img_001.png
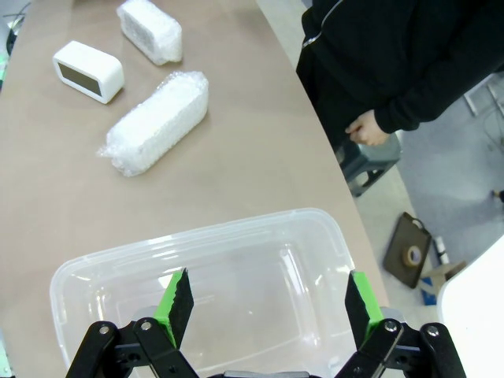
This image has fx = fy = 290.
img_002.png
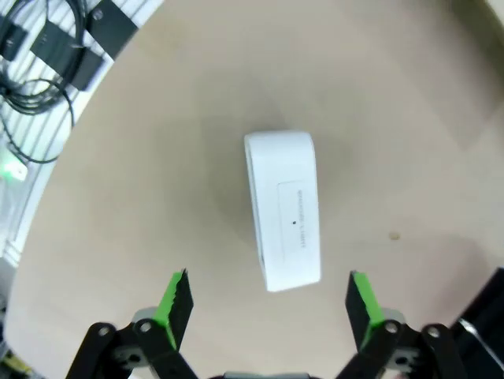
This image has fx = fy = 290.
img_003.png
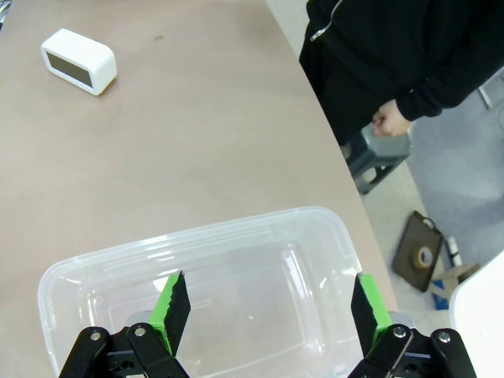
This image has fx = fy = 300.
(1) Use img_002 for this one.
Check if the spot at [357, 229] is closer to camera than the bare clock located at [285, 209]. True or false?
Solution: False
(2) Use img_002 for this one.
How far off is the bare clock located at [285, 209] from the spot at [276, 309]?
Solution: 16.6 cm
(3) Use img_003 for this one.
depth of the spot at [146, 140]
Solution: 41.2 cm
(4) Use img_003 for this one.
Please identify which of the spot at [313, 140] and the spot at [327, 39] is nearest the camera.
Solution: The spot at [313, 140]
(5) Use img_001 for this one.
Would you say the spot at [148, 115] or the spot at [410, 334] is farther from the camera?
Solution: The spot at [148, 115]
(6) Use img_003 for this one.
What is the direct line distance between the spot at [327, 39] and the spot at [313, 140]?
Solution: 27.2 cm
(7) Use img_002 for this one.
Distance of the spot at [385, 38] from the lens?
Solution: 24.9 cm
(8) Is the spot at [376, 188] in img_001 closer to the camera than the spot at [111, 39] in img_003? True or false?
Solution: False
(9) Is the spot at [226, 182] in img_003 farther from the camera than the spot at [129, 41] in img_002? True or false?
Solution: True
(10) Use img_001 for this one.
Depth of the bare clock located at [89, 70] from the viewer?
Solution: 35.5 cm
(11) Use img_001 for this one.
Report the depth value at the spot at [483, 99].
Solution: 236.4 cm
